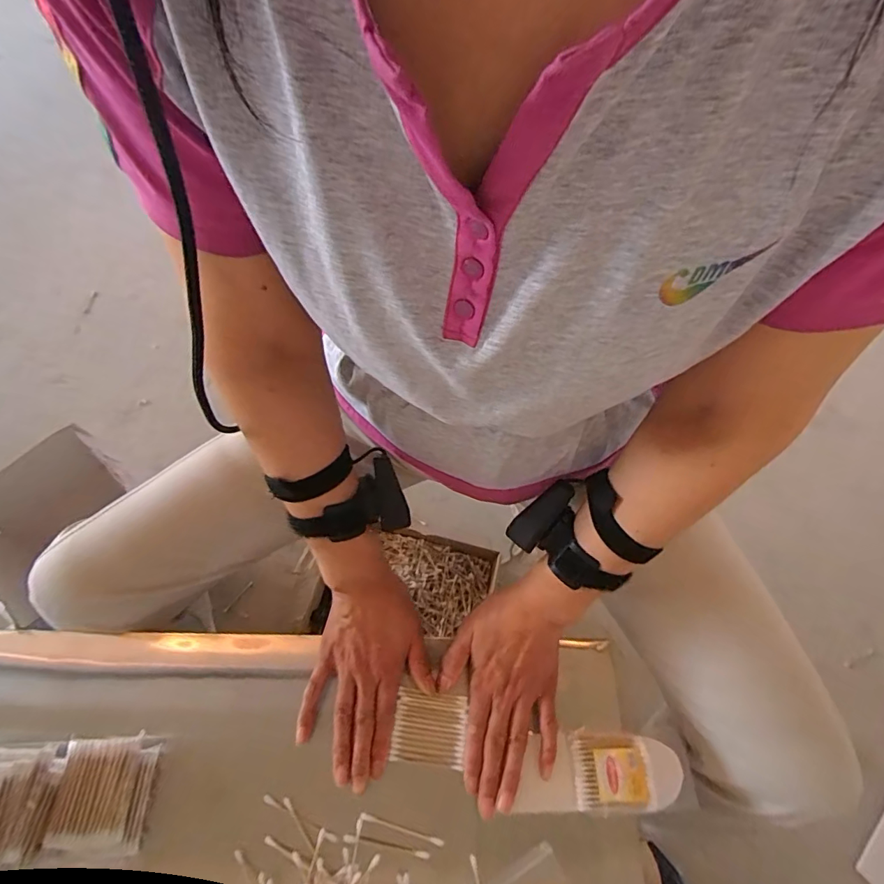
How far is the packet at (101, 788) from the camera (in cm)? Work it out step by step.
Edge pixels: (116, 737), (89, 857)
True span ≈ 10.3 cm
Span in the image = √((116 − 89)² + (857 − 737)²) = 123 px
Focal length ≈ 480 px
Distance = focal length × true span ÷ span in the image = 480 × 10.3 ÷ 123 = 40.2 cm
